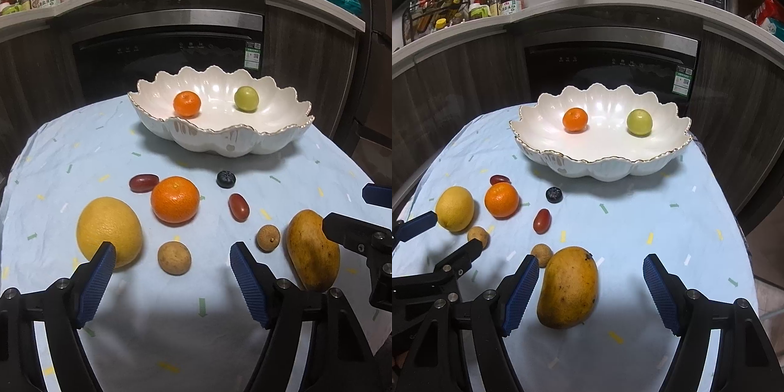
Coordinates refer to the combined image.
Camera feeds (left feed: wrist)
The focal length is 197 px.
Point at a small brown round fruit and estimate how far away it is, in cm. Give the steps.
Position in the image: (174, 258)
Edge pixels: (157, 258), (191, 258)
Size in the image = 191 − 157 = 34 px
True size ≈ 2.6 cm
Depth = focal length × true size / size in the image = 197 × 2.6 / 34 = 15.1 cm
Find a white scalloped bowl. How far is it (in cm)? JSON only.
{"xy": [239, 142], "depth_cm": 18.9}
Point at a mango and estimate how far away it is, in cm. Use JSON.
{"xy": [312, 249], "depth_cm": 12.3}
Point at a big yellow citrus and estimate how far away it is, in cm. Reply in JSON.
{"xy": [110, 228], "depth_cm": 13.1}
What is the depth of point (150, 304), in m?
0.134
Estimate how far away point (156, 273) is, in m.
0.152
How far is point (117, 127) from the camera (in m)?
0.321
